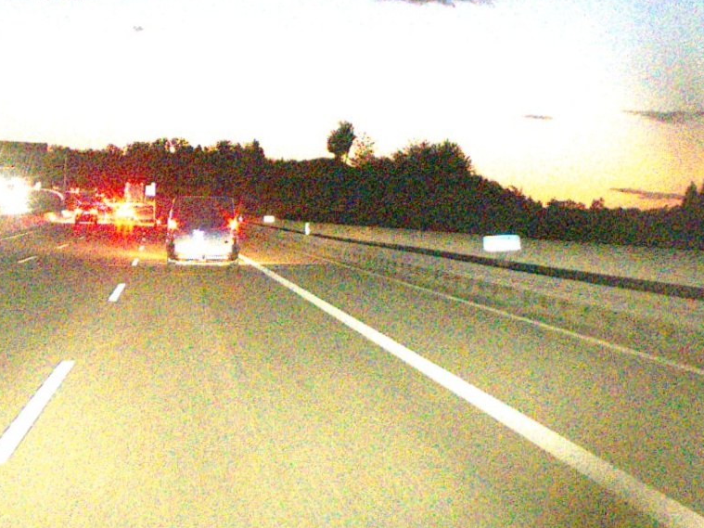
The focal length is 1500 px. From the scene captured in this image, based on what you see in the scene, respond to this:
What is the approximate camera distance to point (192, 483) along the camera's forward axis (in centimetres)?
867

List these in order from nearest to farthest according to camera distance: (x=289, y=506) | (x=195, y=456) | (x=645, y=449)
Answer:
(x=289, y=506) < (x=195, y=456) < (x=645, y=449)

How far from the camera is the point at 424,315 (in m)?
24.4

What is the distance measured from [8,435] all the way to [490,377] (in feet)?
20.1

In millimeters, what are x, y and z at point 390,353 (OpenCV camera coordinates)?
(436, 973, 17401)

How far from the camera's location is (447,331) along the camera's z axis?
828 inches

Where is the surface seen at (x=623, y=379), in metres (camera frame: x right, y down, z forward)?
(2.68, 1.08, 15.18)

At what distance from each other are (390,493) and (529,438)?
255cm

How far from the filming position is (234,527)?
7468 millimetres

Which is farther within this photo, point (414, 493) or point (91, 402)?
point (91, 402)

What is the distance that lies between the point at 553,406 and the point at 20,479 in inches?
218

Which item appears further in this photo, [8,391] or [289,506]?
[8,391]

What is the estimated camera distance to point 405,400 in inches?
512

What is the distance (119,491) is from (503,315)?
1642 cm

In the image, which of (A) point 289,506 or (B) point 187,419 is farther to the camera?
(B) point 187,419

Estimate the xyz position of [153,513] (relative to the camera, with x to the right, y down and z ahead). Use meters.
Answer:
(-1.04, 1.24, 7.81)

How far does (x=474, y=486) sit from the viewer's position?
888 cm

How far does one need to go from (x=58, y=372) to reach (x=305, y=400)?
9.82 feet

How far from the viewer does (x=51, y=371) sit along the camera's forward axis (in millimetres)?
14487

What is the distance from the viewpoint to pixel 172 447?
10136mm

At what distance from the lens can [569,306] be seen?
84.7 feet

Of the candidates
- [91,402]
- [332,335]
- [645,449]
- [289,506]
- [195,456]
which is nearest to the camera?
[289,506]

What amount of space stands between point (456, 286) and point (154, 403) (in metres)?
20.6
